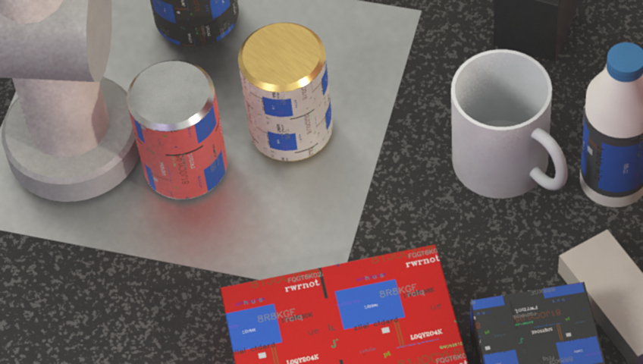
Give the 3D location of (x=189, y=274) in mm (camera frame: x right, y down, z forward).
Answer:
(-112, 78, 1679)

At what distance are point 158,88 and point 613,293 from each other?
412mm

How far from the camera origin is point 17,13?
1562 millimetres

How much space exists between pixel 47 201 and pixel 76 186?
4.0cm

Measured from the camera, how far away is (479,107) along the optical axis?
5.647 ft

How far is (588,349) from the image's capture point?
5.068 feet

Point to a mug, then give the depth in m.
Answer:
(503, 103), 1.722 m

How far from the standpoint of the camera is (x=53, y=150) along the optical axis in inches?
67.18

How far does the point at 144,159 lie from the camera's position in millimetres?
1692

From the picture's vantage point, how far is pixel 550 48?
176.6cm

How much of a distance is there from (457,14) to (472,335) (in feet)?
1.142

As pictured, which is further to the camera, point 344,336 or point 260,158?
point 260,158

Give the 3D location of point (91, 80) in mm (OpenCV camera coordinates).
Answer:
(-186, -82, 1601)

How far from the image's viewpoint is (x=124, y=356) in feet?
5.376

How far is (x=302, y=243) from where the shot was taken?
1.689m

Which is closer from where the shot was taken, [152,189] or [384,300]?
[384,300]

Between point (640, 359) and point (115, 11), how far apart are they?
1.966 feet
